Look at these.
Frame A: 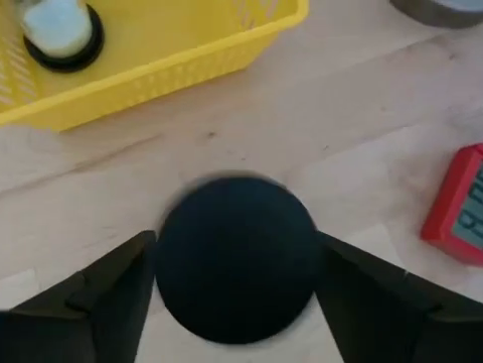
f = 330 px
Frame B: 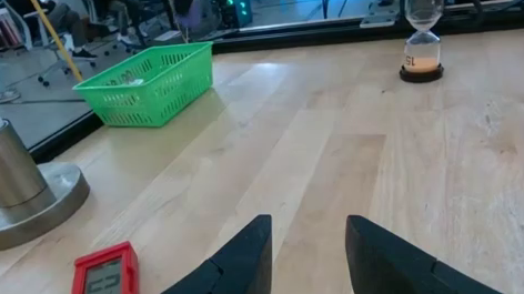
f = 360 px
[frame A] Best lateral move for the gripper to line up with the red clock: right.
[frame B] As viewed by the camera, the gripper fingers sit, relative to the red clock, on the right.
